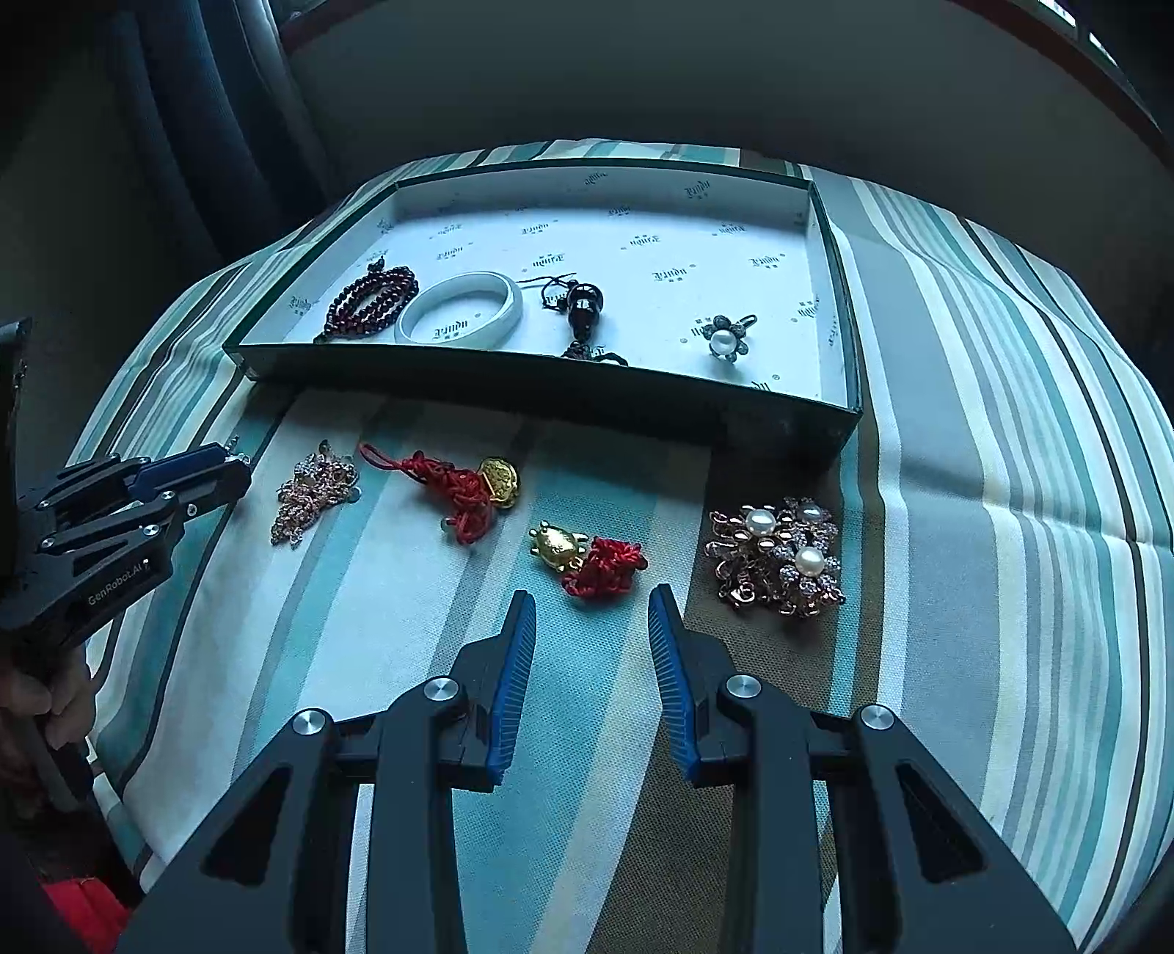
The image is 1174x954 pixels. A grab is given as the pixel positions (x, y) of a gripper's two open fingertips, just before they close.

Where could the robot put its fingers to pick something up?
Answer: [[679, 550], [858, 594]]

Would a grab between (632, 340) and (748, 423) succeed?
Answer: No

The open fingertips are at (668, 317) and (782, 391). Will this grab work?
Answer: Yes

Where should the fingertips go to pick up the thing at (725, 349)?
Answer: [[682, 338], [767, 363]]

